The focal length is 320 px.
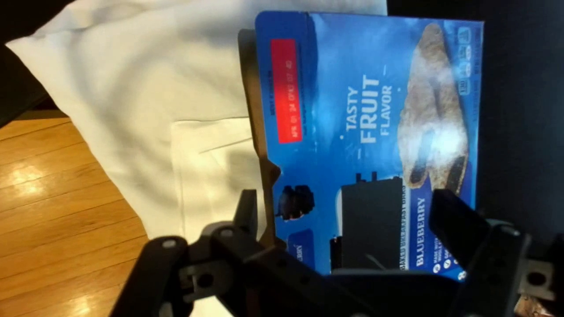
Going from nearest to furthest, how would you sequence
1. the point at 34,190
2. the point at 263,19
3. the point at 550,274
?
the point at 550,274 → the point at 263,19 → the point at 34,190

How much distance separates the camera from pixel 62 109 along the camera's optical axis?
0.664ft

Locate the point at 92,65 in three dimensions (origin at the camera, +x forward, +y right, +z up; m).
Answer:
(0.196, -0.116, 0.058)

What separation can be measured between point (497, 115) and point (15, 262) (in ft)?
4.160

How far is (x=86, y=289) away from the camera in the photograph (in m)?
1.024

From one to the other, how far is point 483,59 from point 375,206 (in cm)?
16.7

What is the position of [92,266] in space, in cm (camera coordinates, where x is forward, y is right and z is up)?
(101.4, -60.1, -33.1)

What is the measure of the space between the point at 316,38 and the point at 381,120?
63 mm

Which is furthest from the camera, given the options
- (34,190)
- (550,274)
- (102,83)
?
(34,190)

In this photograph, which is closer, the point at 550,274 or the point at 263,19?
the point at 550,274

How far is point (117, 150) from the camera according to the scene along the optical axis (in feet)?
0.719

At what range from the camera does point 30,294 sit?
100.3cm

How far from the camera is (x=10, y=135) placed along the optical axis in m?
0.917

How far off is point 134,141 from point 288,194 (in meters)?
0.116

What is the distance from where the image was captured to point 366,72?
187mm

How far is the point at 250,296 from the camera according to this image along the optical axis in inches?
3.79

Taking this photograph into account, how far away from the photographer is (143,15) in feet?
0.647

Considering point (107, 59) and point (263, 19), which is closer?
point (263, 19)

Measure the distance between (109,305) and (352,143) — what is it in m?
1.148

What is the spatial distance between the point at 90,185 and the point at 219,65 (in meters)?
0.945

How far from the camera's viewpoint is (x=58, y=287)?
101.1 cm

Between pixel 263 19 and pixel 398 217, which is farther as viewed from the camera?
pixel 398 217

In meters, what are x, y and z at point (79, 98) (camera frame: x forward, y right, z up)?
(0.201, -0.127, 0.039)
